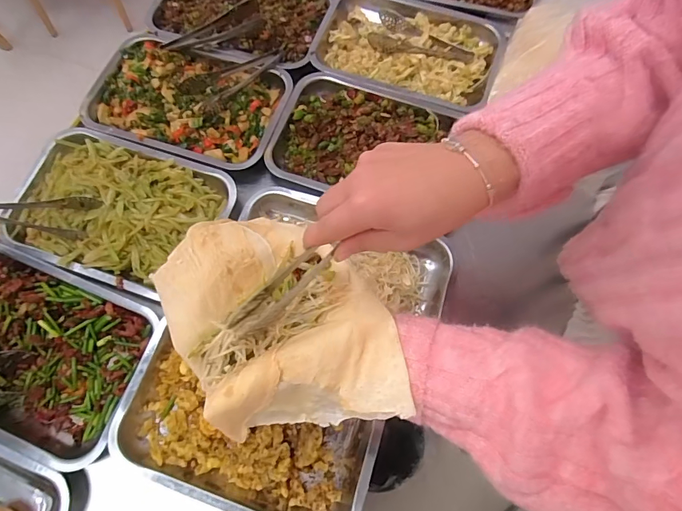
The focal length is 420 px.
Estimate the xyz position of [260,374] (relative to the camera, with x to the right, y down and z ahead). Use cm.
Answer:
(-6.6, 9.7, 34.0)

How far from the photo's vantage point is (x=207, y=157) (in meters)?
0.615

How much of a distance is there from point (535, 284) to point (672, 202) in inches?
16.25

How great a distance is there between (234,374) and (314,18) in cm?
65.8

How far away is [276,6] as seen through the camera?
74.2 centimetres

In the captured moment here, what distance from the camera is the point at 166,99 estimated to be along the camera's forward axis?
665 millimetres

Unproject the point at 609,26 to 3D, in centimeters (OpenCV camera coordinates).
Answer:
(19.4, -16.7, 32.2)

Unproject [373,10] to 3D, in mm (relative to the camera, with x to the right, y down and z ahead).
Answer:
(57, -444, 770)

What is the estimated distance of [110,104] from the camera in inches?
25.67

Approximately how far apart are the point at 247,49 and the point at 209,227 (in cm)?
45.5

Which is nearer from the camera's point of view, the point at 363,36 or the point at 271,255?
the point at 271,255

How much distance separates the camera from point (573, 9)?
26.91 inches

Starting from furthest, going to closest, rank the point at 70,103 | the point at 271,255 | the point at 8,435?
1. the point at 70,103
2. the point at 8,435
3. the point at 271,255

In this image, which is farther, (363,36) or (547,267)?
(363,36)

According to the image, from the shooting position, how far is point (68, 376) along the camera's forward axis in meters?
0.519

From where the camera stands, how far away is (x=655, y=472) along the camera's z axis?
262mm

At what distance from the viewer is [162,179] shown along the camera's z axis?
1.982 feet

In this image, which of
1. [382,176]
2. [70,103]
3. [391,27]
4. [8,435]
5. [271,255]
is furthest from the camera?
[70,103]

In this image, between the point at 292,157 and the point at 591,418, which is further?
the point at 292,157

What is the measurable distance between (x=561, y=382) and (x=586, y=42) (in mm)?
265

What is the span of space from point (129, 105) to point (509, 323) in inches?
26.22

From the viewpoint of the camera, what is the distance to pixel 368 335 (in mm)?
367

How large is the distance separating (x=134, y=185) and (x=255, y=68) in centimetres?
27.3
